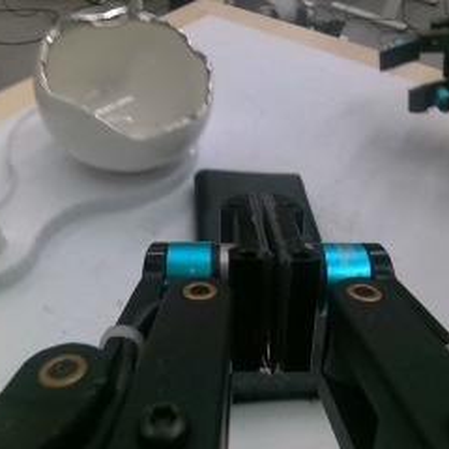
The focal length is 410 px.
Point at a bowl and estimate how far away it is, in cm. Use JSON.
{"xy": [122, 70], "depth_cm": 35.3}
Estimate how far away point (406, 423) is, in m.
0.05
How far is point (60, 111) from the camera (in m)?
0.28
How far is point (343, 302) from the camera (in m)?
0.07
